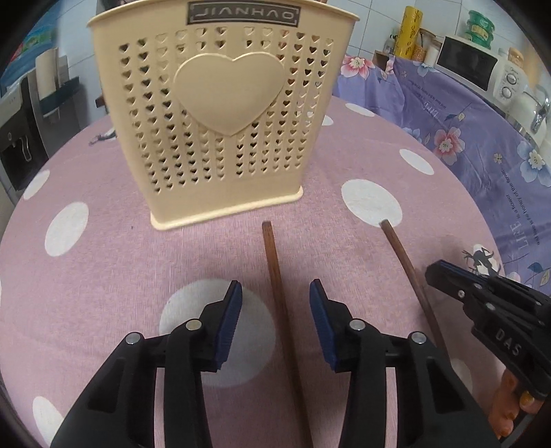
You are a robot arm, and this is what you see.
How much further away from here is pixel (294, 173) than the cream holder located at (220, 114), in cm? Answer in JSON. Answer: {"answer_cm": 6.3}
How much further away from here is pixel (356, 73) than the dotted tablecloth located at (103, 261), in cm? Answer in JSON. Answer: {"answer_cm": 41.8}
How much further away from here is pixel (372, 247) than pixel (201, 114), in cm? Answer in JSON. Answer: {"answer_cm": 7.1}
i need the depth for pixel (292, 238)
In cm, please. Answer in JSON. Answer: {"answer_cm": 16.0}
